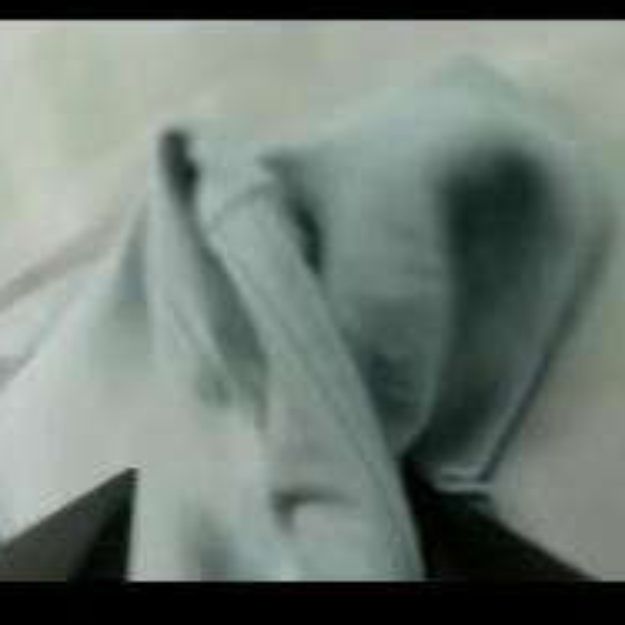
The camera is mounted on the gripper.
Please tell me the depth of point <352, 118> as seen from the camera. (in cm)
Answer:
Looks like 16.2 centimetres.
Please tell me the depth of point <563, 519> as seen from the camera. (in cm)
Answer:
Looks like 14.1 centimetres.
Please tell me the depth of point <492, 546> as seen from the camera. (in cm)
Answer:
Looks like 14.7 centimetres.
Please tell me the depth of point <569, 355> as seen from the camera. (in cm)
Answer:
Looks like 14.1 centimetres.
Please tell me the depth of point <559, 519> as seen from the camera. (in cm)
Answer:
Looks like 14.1 centimetres.
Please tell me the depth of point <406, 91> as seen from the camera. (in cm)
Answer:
Looks like 15.1 centimetres.
